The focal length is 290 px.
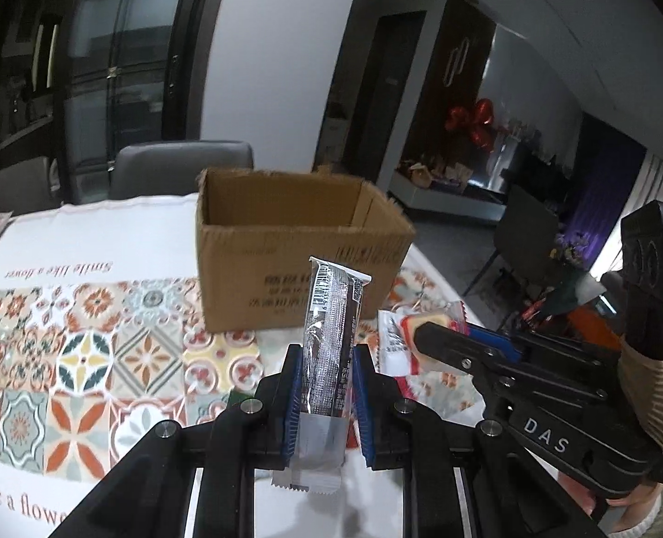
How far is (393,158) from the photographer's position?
101.18 inches

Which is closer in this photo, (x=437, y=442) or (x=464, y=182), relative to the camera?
(x=437, y=442)

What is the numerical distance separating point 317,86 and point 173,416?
140.6 cm

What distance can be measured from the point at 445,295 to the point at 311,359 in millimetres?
432

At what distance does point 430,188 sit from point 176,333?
7.721ft

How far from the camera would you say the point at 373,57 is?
2.67 meters

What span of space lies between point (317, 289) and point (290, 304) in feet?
0.65

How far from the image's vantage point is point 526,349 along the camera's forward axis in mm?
142

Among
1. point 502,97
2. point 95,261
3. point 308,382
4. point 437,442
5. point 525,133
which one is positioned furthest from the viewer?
point 525,133

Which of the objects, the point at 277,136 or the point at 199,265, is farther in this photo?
the point at 277,136

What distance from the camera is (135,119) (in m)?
1.02

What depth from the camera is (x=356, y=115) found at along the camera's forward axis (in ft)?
10.40

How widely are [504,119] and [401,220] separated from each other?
3.18m

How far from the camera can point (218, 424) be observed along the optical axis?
69mm

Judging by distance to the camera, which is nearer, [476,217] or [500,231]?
[500,231]

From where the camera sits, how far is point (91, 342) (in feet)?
0.82

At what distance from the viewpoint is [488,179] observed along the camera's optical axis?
9.493 feet

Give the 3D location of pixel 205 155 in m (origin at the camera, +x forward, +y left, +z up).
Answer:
(0.607, 0.304, 0.278)

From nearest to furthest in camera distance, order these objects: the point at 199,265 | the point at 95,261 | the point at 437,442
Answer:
the point at 437,442 → the point at 199,265 → the point at 95,261

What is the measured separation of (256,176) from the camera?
0.35 meters

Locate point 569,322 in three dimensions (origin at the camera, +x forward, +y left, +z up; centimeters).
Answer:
(50.1, -57.7, -12.0)

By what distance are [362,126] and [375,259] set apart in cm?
331.6

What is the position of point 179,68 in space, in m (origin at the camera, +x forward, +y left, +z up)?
(0.939, 0.697, 0.942)
